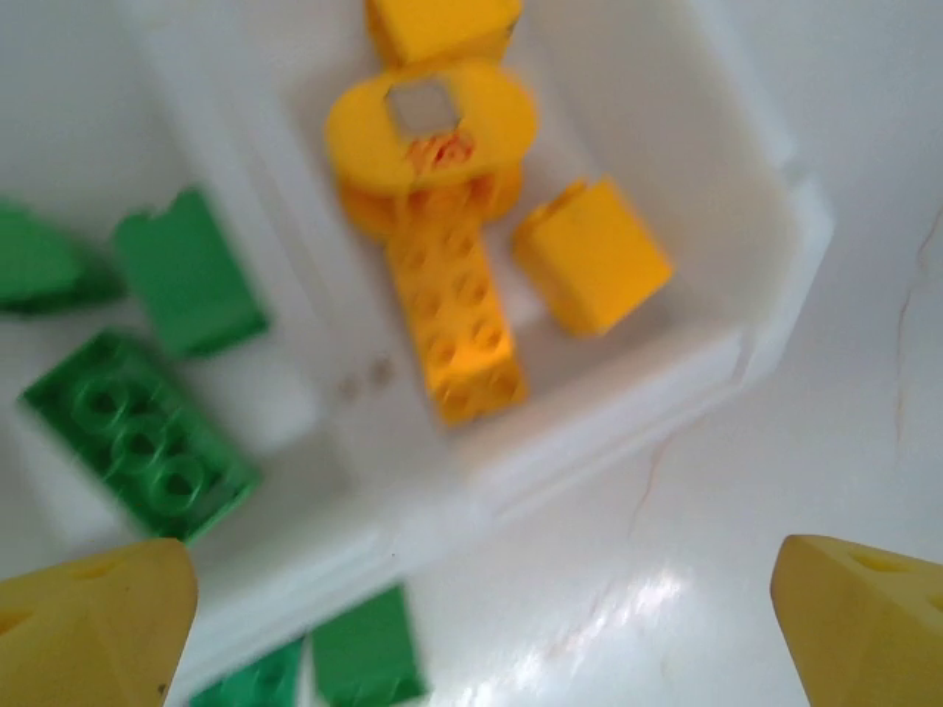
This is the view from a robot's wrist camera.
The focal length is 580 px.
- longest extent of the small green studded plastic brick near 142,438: 6.5 cm
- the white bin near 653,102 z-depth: 16.6 cm
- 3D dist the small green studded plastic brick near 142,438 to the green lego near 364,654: 9.3 cm
